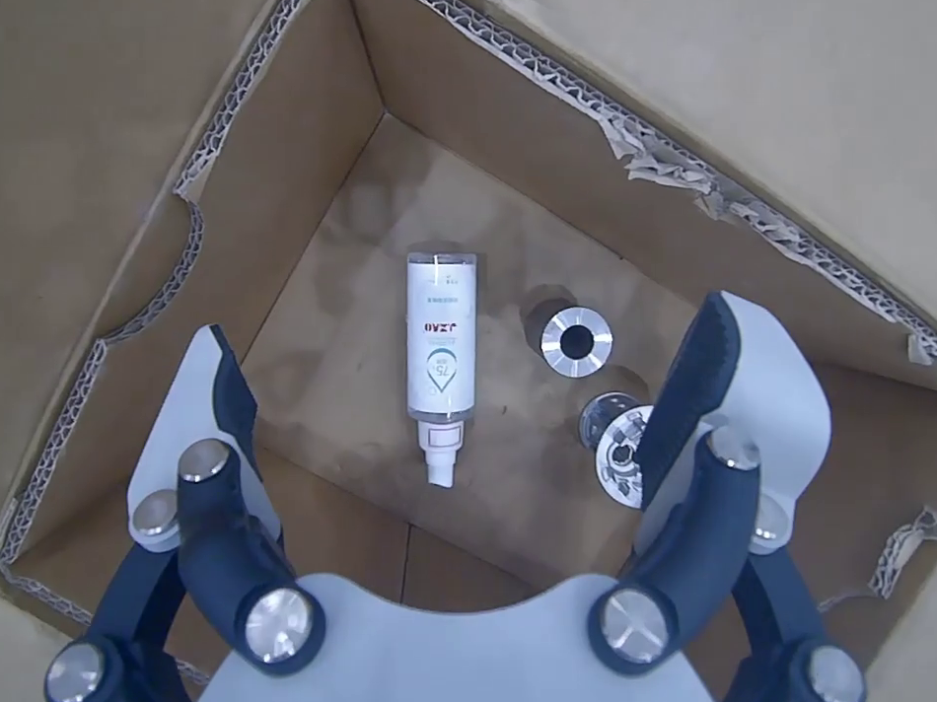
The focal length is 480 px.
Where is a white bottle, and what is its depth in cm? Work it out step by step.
Location: (438, 280)
Edge pixels: (441, 252), (441, 486)
Apparent size = 486 - 252 = 234 px
Actual size ≈ 13.5 cm
Depth = focal length * actual size / apparent size = 480 * 13.5 / 234 = 27.7 cm
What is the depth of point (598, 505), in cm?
31.9
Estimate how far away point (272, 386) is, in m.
0.30
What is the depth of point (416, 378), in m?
0.27
